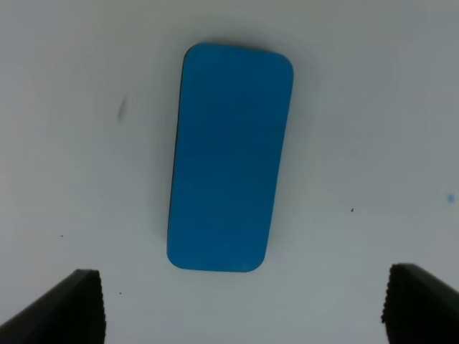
Q: Find the true width of the blue eraser. Roughly is fine.
A: Edge to edge, the blue eraser spans 5 centimetres.
Q: How long is the blue eraser from one end to the other? Roughly is fine.
A: The estimated length of the blue eraser is 10 centimetres.
Q: Distance of the blue eraser from the lens? Roughly is fine.
A: The range from the camera to the blue eraser is 20 centimetres.
